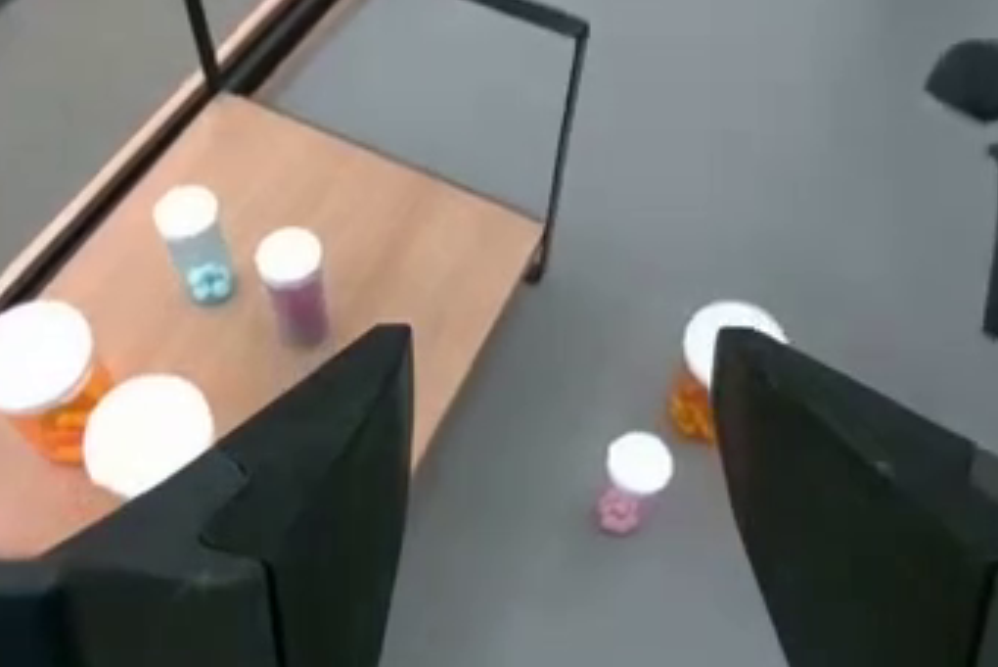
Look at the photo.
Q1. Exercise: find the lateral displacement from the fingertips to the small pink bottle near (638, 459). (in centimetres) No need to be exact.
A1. 6 centimetres to the right

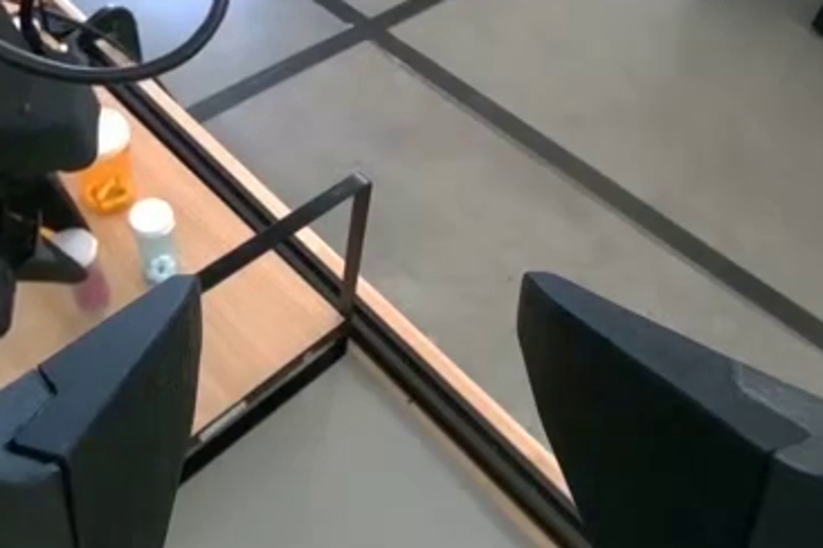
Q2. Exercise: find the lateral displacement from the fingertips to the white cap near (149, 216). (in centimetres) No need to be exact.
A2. 11 centimetres to the left

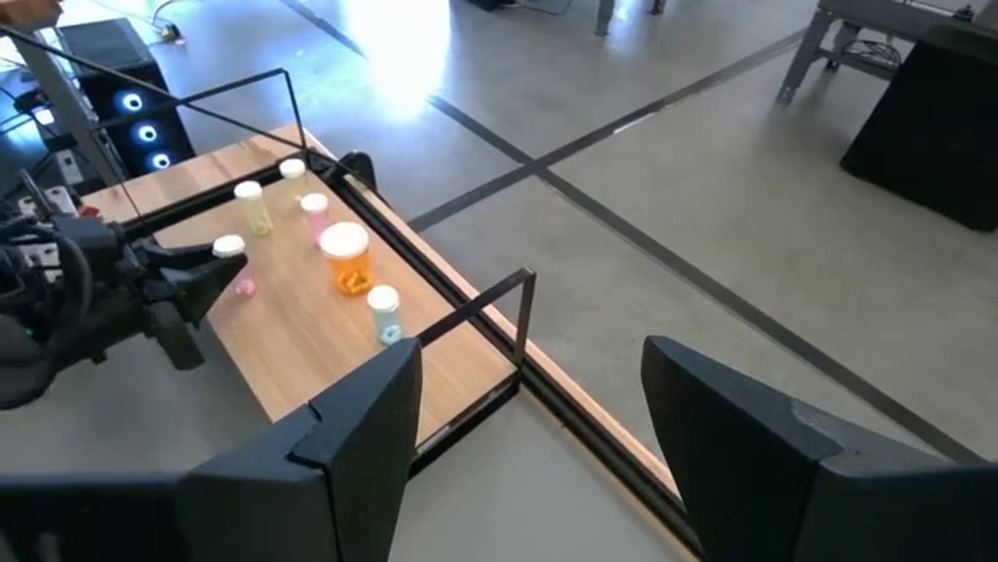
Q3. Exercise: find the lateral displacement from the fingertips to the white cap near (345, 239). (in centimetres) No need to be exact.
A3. 16 centimetres to the left

